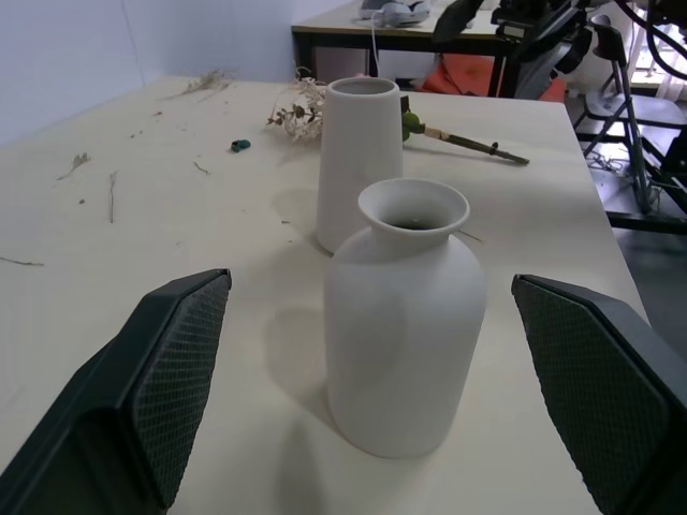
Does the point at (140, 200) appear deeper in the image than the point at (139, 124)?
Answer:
nope
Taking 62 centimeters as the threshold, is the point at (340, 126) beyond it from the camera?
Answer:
nope
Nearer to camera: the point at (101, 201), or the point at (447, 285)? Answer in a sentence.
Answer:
That would be the point at (447, 285).
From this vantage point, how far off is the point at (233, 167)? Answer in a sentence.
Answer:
The camera is 50.7 centimeters from the point at (233, 167).
